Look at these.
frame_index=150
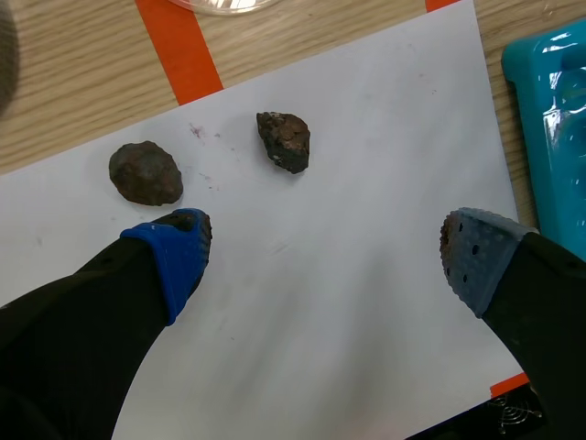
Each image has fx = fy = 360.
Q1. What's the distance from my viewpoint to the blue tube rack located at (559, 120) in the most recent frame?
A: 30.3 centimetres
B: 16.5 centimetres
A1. B: 16.5 centimetres

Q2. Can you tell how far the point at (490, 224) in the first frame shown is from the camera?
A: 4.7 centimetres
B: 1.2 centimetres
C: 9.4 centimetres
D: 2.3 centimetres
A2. C: 9.4 centimetres

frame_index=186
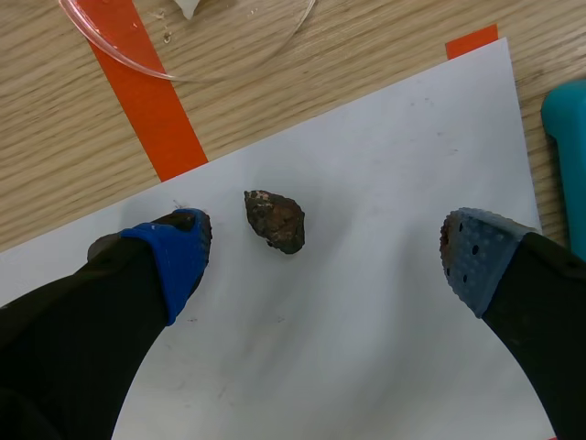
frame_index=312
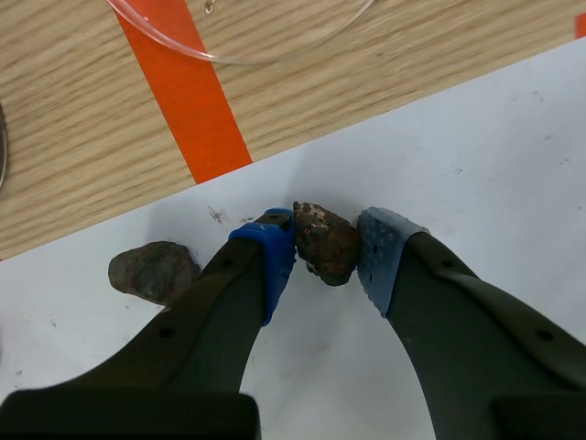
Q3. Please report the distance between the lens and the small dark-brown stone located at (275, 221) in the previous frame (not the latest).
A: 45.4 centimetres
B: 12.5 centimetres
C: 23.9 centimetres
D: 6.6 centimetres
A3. B: 12.5 centimetres

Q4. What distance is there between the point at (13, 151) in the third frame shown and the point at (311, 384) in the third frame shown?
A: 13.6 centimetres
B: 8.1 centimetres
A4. A: 13.6 centimetres

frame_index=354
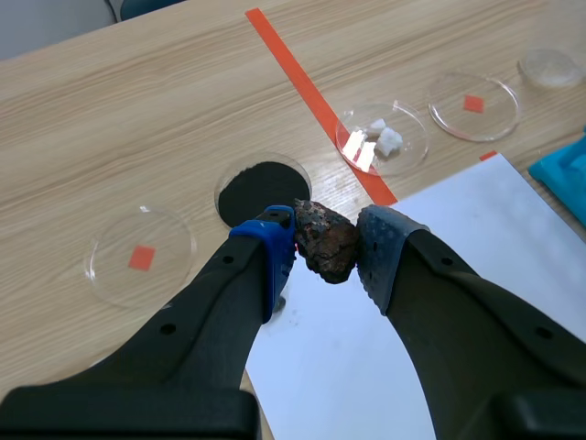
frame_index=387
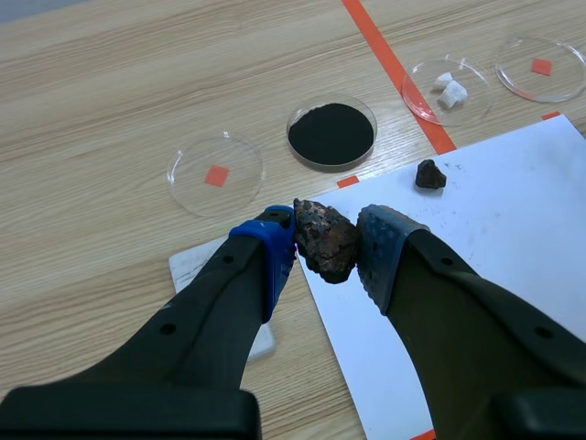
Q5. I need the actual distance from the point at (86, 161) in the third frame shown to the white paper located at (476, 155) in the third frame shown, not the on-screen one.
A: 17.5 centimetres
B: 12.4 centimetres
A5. B: 12.4 centimetres

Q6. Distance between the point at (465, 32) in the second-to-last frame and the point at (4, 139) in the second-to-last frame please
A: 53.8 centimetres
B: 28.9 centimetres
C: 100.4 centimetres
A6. A: 53.8 centimetres

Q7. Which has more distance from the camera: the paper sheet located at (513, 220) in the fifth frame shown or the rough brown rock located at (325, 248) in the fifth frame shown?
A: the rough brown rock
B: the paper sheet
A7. B: the paper sheet

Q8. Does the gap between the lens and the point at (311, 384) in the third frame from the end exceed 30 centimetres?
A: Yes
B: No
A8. B: No

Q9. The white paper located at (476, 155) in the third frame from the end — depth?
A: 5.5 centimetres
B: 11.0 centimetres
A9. B: 11.0 centimetres

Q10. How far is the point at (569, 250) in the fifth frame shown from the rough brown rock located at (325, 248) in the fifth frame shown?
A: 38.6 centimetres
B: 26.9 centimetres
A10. B: 26.9 centimetres

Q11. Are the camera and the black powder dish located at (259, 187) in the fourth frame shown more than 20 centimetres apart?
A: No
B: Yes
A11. B: Yes

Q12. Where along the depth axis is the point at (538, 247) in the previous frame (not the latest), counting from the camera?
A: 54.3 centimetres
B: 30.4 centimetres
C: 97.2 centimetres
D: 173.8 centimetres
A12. B: 30.4 centimetres

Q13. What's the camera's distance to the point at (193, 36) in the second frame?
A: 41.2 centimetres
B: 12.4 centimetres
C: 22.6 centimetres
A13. B: 12.4 centimetres

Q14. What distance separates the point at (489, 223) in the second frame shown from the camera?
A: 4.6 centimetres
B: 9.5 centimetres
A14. B: 9.5 centimetres

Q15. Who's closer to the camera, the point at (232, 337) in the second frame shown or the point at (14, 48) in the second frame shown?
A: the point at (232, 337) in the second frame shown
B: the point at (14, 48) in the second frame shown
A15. B: the point at (14, 48) in the second frame shown

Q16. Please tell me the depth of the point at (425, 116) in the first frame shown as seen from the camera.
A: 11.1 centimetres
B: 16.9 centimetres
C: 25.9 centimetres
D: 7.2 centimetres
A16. B: 16.9 centimetres

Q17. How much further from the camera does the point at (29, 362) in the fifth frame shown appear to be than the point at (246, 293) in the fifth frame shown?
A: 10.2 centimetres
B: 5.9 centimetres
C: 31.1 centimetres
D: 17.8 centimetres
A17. D: 17.8 centimetres

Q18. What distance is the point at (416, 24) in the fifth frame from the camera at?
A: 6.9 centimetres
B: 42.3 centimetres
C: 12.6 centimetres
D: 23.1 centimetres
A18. B: 42.3 centimetres

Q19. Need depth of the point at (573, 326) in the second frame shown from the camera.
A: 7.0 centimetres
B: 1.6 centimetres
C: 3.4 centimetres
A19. A: 7.0 centimetres

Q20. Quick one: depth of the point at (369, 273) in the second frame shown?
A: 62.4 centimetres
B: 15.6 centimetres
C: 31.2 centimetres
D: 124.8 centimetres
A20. B: 15.6 centimetres

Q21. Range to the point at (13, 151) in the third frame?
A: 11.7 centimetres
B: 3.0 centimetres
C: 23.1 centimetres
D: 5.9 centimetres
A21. A: 11.7 centimetres

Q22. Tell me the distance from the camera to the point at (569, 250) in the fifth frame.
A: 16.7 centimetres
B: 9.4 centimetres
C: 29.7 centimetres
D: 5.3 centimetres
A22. C: 29.7 centimetres

